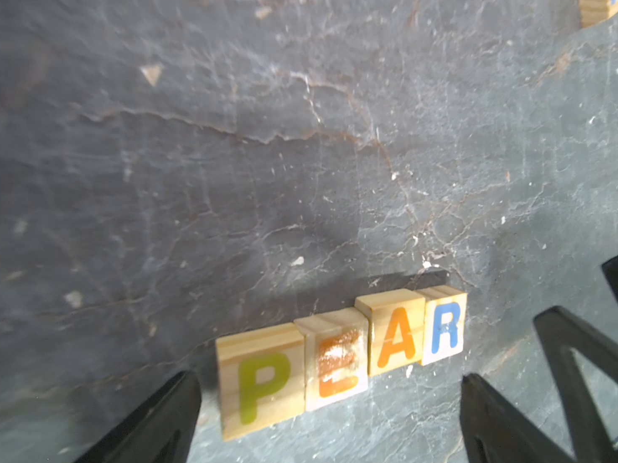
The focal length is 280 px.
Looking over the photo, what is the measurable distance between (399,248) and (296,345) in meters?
0.066

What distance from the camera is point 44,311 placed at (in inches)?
3.40

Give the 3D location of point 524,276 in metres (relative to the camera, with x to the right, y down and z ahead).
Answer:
(0.146, 0.028, 0.180)

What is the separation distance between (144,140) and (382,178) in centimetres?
9.2

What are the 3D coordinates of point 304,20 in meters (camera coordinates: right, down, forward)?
(-0.001, -0.073, 0.104)

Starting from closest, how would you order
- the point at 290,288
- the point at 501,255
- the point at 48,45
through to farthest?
the point at 48,45 → the point at 290,288 → the point at 501,255

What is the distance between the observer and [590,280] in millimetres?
220

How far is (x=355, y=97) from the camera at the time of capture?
11.6 cm

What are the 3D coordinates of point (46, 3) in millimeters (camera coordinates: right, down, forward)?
(-69, -56, 78)

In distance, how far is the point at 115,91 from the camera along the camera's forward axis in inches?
3.38

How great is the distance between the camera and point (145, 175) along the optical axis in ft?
0.300

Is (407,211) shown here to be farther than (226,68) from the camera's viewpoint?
Yes

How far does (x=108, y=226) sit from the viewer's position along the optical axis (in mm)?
90

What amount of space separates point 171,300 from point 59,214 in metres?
0.039

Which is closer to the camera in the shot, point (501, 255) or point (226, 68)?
point (226, 68)

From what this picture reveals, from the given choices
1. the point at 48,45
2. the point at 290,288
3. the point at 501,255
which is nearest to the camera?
the point at 48,45

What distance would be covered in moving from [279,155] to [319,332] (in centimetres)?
6.5

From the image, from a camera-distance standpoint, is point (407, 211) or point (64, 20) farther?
point (407, 211)

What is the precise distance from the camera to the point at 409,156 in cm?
13.0

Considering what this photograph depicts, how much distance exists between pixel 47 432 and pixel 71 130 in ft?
0.279

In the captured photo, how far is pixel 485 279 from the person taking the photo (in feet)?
0.540

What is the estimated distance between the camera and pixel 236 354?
97 mm

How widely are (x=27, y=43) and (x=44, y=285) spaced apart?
0.061 meters
